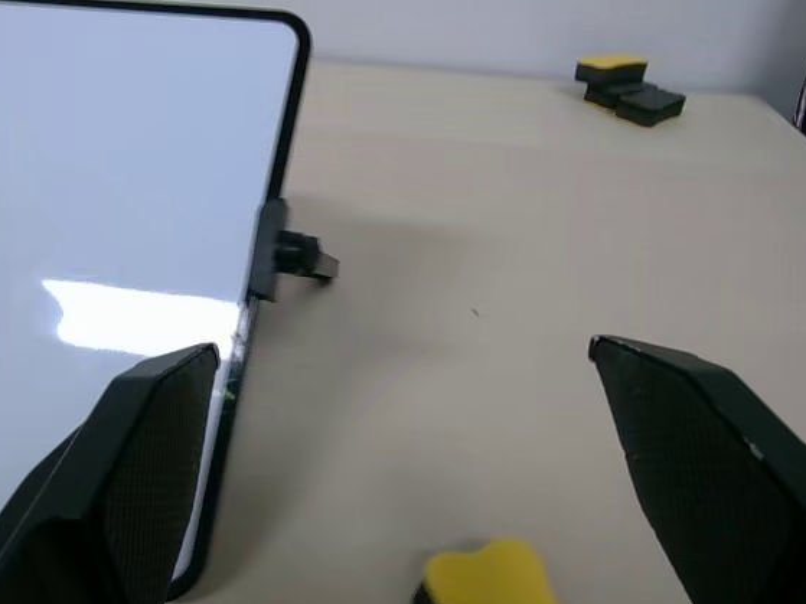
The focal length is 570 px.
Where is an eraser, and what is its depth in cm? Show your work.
Pixel: (496, 597)
Edge pixels: (414, 598), (554, 598)
Apparent size = 554 - 414 = 140 px
Real size ≈ 3.7 cm
Distance = focal length * real size / apparent size = 570 * 3.7 / 140 = 15.1 cm
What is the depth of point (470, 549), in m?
0.173
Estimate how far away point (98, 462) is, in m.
0.064
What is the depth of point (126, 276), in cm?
18.1
